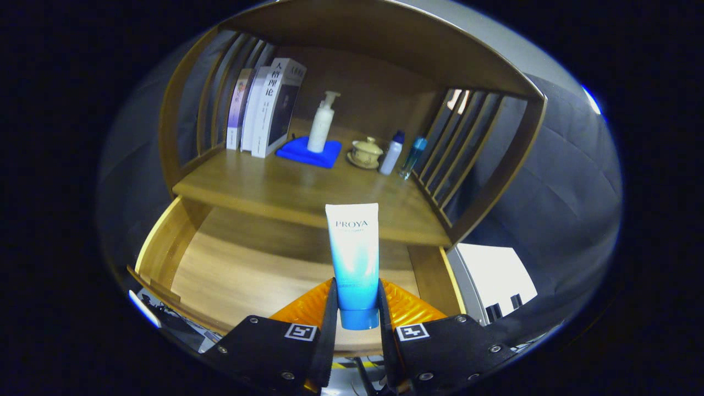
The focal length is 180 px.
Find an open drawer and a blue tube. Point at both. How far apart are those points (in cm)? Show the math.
Open drawer: at (231, 274), depth ≈ 23.7 cm
Blue tube: at (354, 258), depth ≈ 12.4 cm
Offset across the image ≈ 23.9 cm
Depth offset = 23.7 - 12.4 = 11.3 cm
Distance = √(offset across the image² + depth offset²) = √(23.9² + 11.3²) = 26.4 cm
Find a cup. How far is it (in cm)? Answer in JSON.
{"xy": [366, 153], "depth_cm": 41.0}
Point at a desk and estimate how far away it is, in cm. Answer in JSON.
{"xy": [286, 190], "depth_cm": 29.2}
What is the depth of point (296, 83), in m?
0.319
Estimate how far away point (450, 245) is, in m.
0.297
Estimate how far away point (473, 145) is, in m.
0.304
